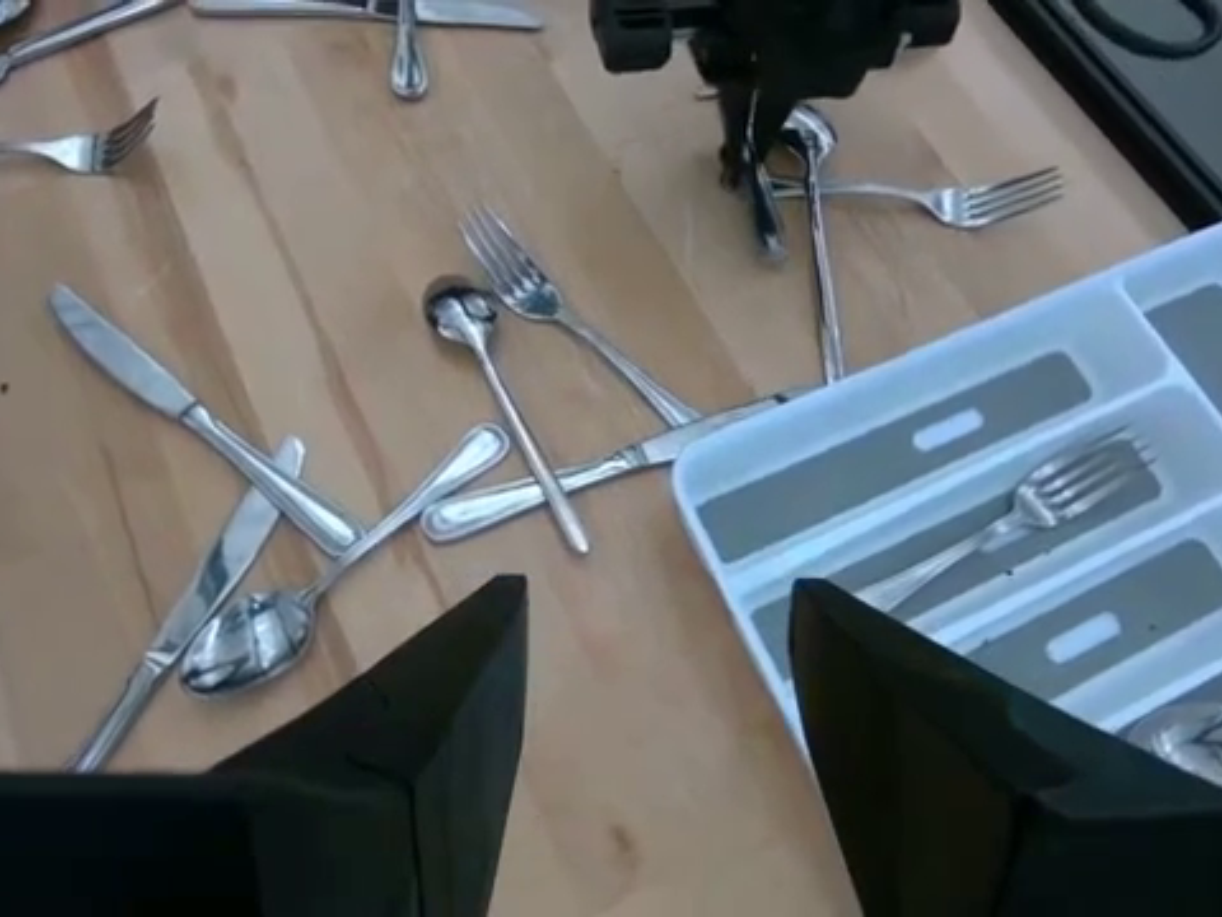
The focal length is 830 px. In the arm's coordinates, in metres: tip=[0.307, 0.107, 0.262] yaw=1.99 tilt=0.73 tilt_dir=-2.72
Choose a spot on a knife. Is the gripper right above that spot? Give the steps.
Knife: pixel (103, 340)
Going straight down, the gripper lands at: (604, 728)
Offset right in the picture ≈ -0.251 m
Offset up in the picture ≈ 0.182 m
Picture right, in the arm's axes = (cos(yaw), sin(yaw)) = (cos(1.99), sin(1.99)) = (-0.407, 0.913)
Picture up, in the arm's axes = (-sin(yaw), cos(yaw)) = (-0.913, -0.407)
Move = offset right × picture right + offset up × picture up = -0.251 × (-0.407, 0.913) + 0.182 × (-0.913, -0.407) = (-0.064, -0.303) m
Target = tip + move = (0.307, 0.107) + (-0.064, -0.303) = (0.243, -0.196) m
Length of the move = √((-0.064)² + (-0.303)²) = 0.310 m
Lined up (within 0.02 m)? 0.310 ≥ 0.02, so no
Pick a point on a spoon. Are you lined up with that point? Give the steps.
Spoon: pixel (250, 645)
Going straight down, the gripper lands at: (604, 728)
Offset right in the picture ≈ -0.150 m
Offset up in the picture ≈ 0.031 m
Picture right, in the arm's axes = (cos(yaw), sin(yaw)) = (cos(1.99), sin(1.99)) = (-0.407, 0.913)
Picture up, in the arm's axes = (-sin(yaw), cos(yaw)) = (-0.913, -0.407)
Move = offset right × picture right + offset up × picture up = -0.150 × (-0.407, 0.913) + 0.031 × (-0.913, -0.407) = (0.033, -0.150) m
Target = tip + move = (0.307, 0.107) + (0.033, -0.150) = (0.340, -0.043) m
Length of the move = √(0.033² + (-0.150)²) = 0.154 m
Lined up (within 0.02 m)? 0.154 ≥ 0.02, so no
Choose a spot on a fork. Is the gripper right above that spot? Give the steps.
Fork: pixel (520, 284)
Going straight down, the gripper lands at: (604, 728)
Offset right in the picture ≈ -0.044 m
Offset up in the picture ≈ 0.225 m
Picture right, in the arm's axes = (cos(yaw), sin(yaw)) = (cos(1.99), sin(1.99)) = (-0.407, 0.913)
Picture up, in the arm's axes = (-sin(yaw), cos(yaw)) = (-0.913, -0.407)
Move = offset right × picture right + offset up × picture up = -0.044 × (-0.407, 0.913) + 0.225 × (-0.913, -0.407) = (-0.188, -0.132) m
Target = tip + move = (0.307, 0.107) + (-0.188, -0.132) = (0.119, -0.025) m
Length of the move = √((-0.188)² + (-0.132)²) = 0.230 m
Lined up (within 0.02 m)? 0.230 ≥ 0.02, so no
